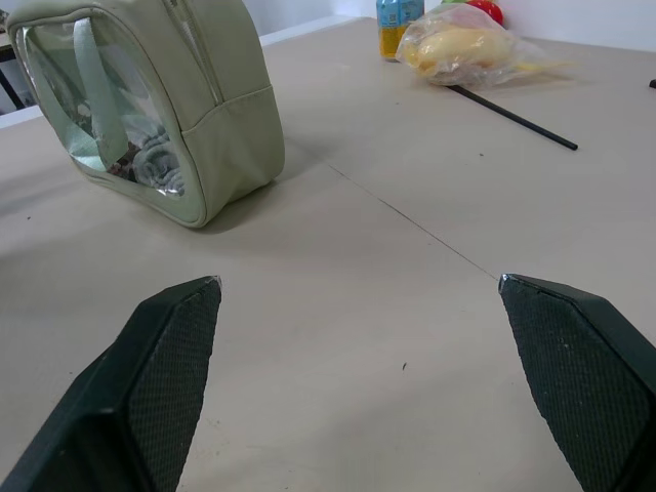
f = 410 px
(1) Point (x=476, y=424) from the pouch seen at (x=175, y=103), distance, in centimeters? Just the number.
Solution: 22.9
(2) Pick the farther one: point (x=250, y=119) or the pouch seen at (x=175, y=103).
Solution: point (x=250, y=119)
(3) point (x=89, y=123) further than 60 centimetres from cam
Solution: No
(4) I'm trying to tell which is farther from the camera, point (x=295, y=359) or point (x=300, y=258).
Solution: point (x=300, y=258)
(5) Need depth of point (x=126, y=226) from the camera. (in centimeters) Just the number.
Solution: 32.5
